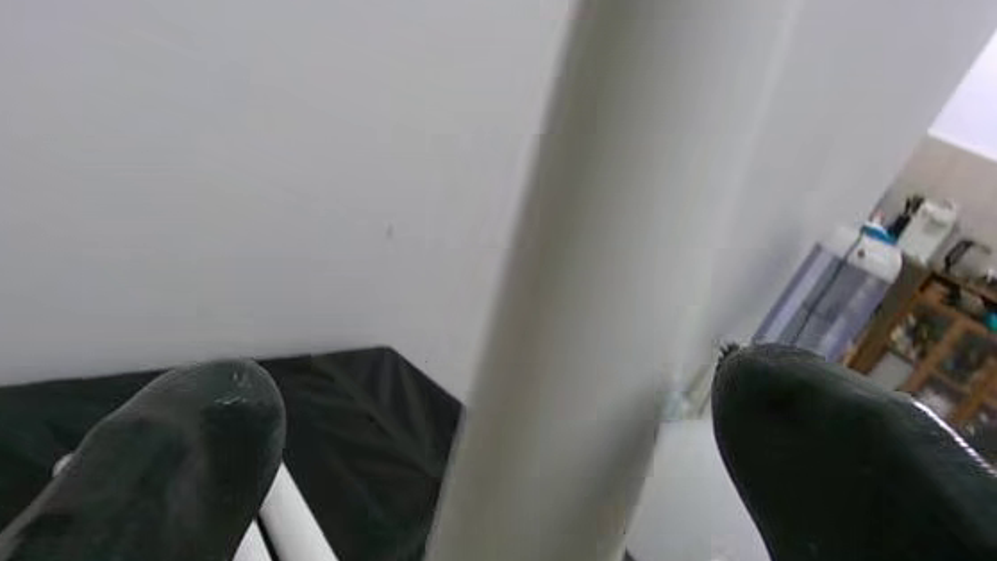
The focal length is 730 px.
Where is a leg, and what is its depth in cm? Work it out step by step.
Position in the image: (569, 351)
Endpoints: (497, 303), (682, 358)
Size in the image = √((682 − 497)² + (358 − 303)²) = 193 px
Real size ≈ 2.4 cm
Distance = focal length × real size / size in the image = 730 × 2.4 / 193 = 9.1 cm
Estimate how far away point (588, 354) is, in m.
0.087
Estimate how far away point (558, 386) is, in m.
0.089
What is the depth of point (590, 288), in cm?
8.5
